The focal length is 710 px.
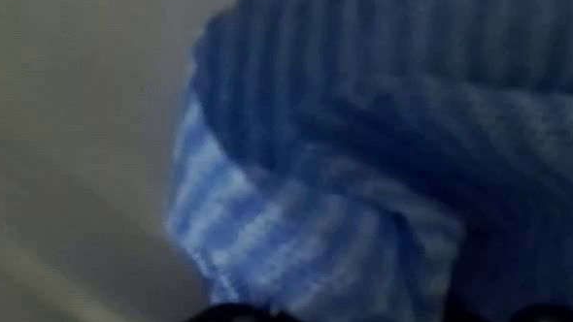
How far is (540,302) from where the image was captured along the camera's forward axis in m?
0.140

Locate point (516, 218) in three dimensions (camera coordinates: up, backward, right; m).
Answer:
(-0.011, -0.138, 0.042)

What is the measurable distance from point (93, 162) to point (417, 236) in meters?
0.073

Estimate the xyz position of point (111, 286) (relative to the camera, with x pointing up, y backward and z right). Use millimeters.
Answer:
(-29, -162, -41)

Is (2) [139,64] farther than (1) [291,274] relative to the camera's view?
Yes

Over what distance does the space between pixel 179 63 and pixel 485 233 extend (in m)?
0.069

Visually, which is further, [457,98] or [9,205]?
[9,205]

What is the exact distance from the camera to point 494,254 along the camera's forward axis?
0.141 m

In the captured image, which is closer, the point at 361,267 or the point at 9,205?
the point at 361,267

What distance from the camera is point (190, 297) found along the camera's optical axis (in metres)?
0.175

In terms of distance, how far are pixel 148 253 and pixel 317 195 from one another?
0.061m

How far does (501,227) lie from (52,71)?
0.093m

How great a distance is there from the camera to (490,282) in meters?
0.142

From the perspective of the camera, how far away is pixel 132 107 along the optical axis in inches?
5.85

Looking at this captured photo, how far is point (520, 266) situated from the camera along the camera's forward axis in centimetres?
14.1

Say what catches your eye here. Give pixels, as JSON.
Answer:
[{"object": "blue fabric", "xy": [537, 166]}]

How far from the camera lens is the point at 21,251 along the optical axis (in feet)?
0.492

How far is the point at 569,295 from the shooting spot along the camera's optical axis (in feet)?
0.454
